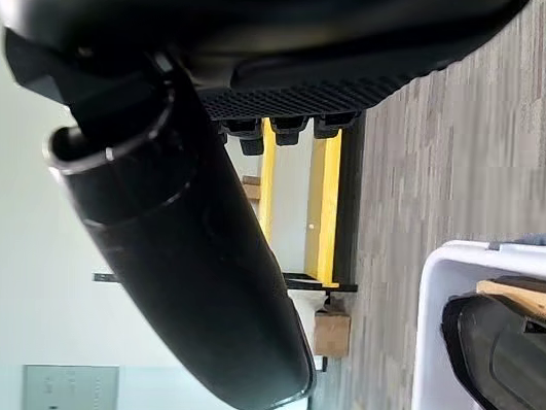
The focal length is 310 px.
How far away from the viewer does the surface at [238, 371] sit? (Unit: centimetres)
7.9cm
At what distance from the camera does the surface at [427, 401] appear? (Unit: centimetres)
40.5cm
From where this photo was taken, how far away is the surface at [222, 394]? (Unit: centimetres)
8.6cm
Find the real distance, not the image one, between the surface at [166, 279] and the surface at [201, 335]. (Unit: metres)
0.018m
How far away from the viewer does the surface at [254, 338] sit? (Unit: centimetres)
7.6cm
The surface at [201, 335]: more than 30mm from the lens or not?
Yes
